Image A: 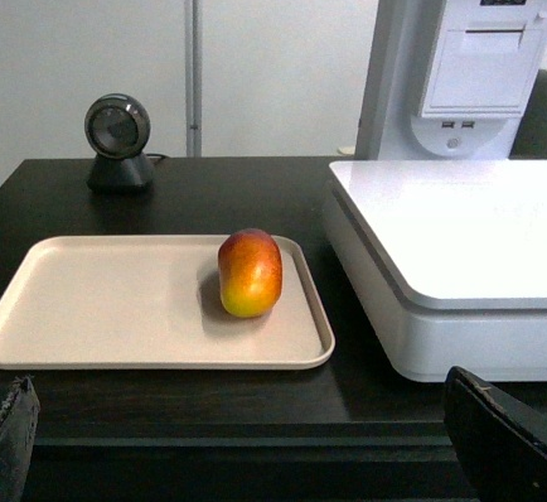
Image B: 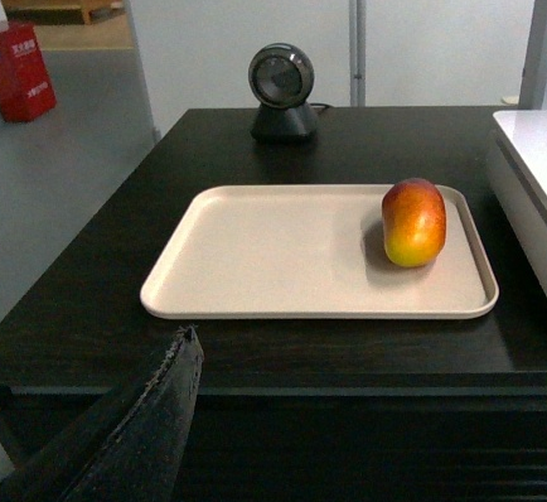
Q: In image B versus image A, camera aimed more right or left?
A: left
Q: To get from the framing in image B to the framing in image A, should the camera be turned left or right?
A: right
